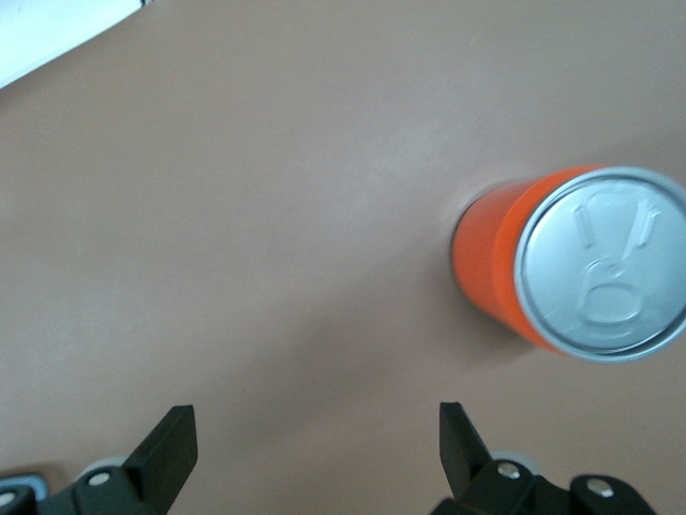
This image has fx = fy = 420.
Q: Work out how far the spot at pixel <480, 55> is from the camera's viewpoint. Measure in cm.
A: 52.6 cm
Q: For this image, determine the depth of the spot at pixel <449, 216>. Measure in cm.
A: 54.6 cm
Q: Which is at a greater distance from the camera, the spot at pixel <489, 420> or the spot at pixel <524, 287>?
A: The spot at pixel <489, 420>
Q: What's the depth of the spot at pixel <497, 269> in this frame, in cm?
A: 38.0 cm
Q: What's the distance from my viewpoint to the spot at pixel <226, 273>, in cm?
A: 56.3 cm
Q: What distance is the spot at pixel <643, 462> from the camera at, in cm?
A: 56.7 cm
